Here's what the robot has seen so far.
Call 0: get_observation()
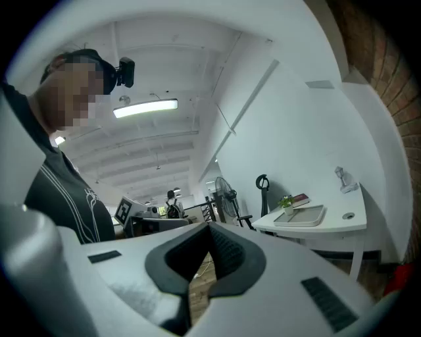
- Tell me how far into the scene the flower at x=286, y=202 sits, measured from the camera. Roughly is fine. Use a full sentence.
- Looking through the camera, the flower at x=286, y=202 is about 58 centimetres away.
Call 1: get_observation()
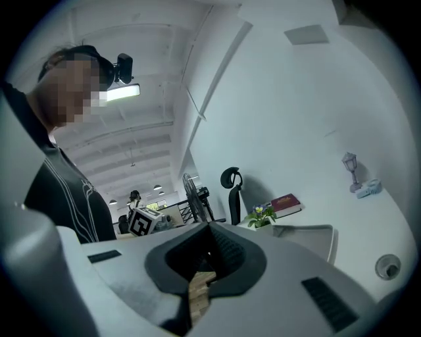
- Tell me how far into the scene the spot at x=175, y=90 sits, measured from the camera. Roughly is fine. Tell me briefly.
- The camera depth at the spot at x=175, y=90 is 184 centimetres.
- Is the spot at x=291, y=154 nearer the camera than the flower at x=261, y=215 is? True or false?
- false
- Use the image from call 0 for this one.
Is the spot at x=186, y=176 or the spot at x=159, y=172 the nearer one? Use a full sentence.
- Between the spot at x=186, y=176 and the spot at x=159, y=172, the one more in the foreground is the spot at x=159, y=172.
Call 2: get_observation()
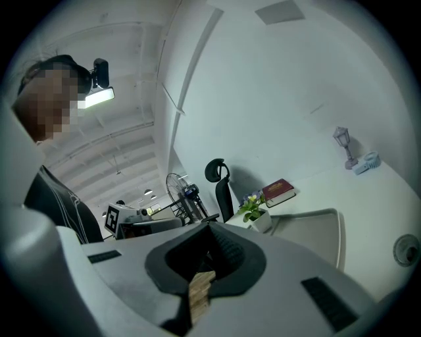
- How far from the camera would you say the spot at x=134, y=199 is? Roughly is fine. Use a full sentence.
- The estimated depth of the spot at x=134, y=199 from the camera is 482 centimetres.
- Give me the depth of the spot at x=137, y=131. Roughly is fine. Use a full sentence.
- The spot at x=137, y=131 lies at roughly 259 centimetres from the camera.
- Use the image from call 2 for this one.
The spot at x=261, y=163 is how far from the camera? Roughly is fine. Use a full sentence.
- The spot at x=261, y=163 has a depth from the camera of 67 centimetres.
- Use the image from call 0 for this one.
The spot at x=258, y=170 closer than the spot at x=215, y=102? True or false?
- true
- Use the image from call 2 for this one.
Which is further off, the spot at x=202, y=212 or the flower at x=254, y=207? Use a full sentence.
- Given the spot at x=202, y=212 and the flower at x=254, y=207, the farther one from the lens is the spot at x=202, y=212.
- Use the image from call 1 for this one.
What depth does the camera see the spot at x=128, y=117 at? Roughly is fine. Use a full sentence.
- Along the camera's viewing axis, the spot at x=128, y=117 is 201 centimetres out.
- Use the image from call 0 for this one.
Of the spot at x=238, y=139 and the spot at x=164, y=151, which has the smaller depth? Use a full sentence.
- In the comparison between the spot at x=238, y=139 and the spot at x=164, y=151, the closer to the camera is the spot at x=238, y=139.
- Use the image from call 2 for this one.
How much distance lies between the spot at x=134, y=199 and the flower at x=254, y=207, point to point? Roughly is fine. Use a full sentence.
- The 3D distance between the spot at x=134, y=199 and the flower at x=254, y=207 comes to 668 centimetres.
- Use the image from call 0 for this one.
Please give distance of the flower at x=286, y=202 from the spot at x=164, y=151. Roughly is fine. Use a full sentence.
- distance from the flower at x=286, y=202 to the spot at x=164, y=151 is roughly 411 centimetres
